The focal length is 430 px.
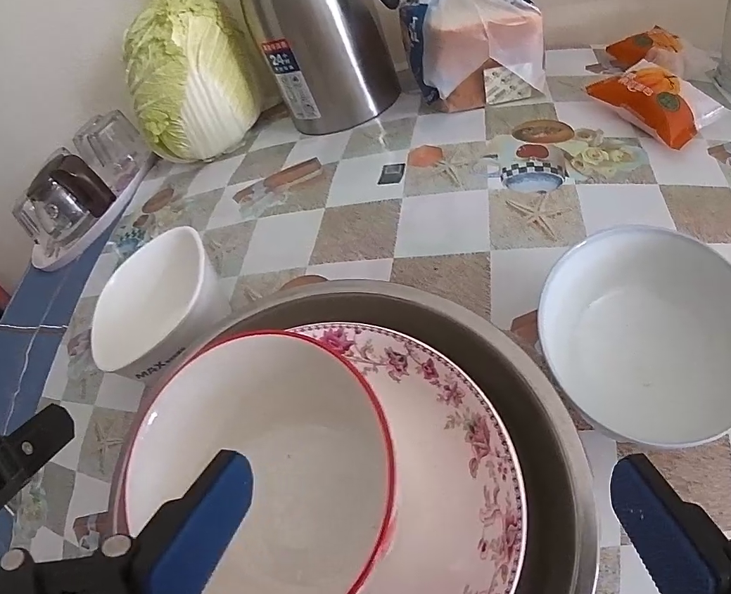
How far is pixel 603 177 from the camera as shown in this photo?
0.28 meters

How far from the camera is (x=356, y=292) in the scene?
8.46 inches

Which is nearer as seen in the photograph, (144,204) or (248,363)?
(248,363)

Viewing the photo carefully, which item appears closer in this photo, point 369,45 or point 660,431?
point 660,431

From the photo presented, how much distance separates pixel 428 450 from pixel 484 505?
39mm

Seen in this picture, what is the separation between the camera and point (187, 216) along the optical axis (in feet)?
1.43

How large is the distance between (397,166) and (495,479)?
277 millimetres

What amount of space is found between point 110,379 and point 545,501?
36.0 cm

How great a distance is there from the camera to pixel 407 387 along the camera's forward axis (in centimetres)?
19.7

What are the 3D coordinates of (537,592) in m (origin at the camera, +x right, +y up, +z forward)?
(0.057, -0.103, 0.116)

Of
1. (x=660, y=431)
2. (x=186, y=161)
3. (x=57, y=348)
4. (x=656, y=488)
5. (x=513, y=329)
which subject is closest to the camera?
(x=656, y=488)

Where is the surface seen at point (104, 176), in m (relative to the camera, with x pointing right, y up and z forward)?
(-0.400, 0.186, 0.552)

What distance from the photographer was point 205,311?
10.40 inches

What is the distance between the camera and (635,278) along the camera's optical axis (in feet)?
0.64

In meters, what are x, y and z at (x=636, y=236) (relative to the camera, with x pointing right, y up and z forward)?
(0.136, 0.033, 0.188)

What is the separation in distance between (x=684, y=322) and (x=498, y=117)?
0.856 feet

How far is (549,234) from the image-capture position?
0.888 ft

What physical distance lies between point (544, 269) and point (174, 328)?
232 mm

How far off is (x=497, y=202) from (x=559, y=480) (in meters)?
0.22

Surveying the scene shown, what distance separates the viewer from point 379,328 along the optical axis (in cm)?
20.0

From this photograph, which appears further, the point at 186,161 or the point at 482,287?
the point at 186,161

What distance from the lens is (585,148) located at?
307mm

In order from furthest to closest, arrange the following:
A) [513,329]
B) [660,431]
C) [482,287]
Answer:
[482,287]
[513,329]
[660,431]
